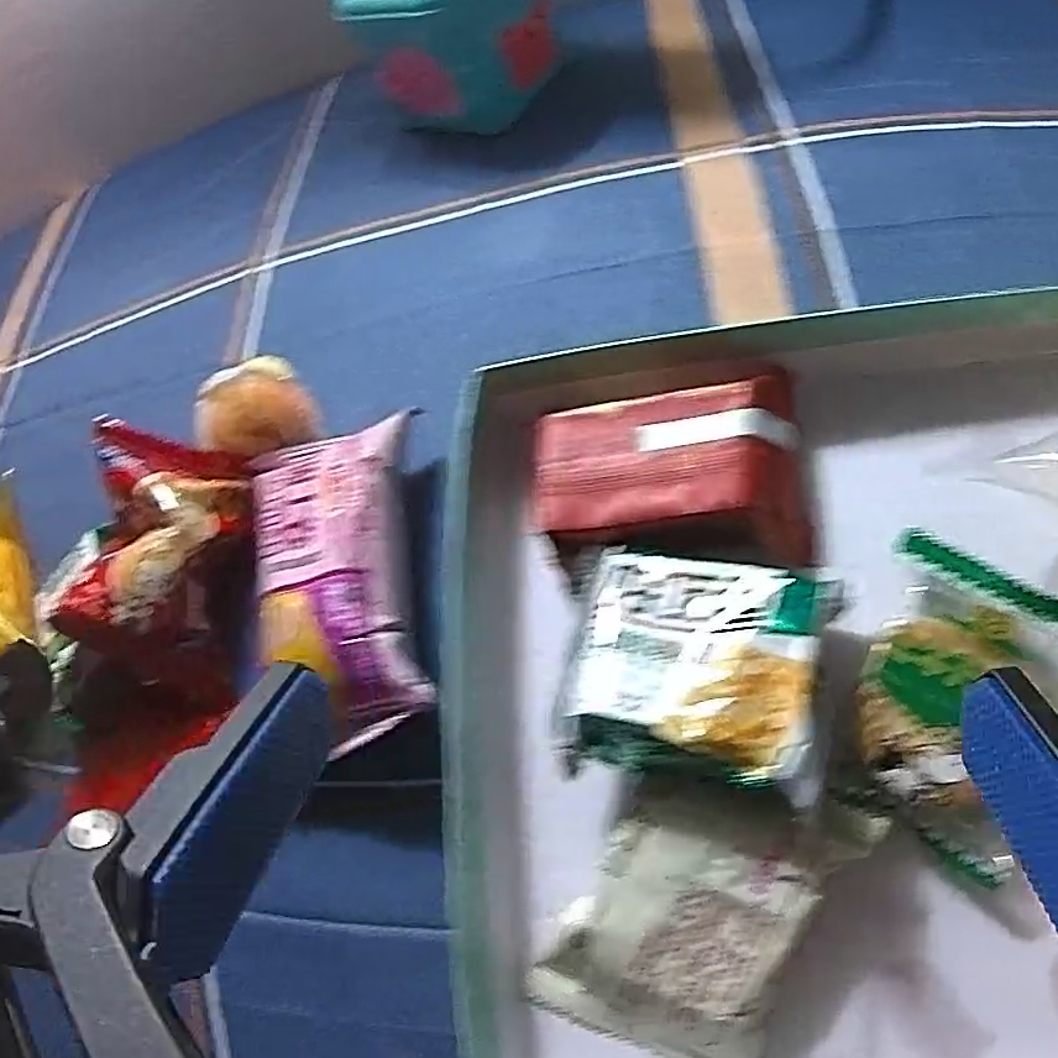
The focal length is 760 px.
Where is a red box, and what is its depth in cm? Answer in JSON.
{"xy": [669, 459], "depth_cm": 20.7}
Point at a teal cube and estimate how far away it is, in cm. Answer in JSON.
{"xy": [454, 46], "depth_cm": 28.7}
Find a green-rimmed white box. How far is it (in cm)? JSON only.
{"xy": [499, 811], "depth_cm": 18.8}
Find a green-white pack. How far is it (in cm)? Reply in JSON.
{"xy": [698, 663], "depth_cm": 17.1}
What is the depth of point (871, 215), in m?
0.268
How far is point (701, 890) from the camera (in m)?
0.158
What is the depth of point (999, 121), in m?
0.285
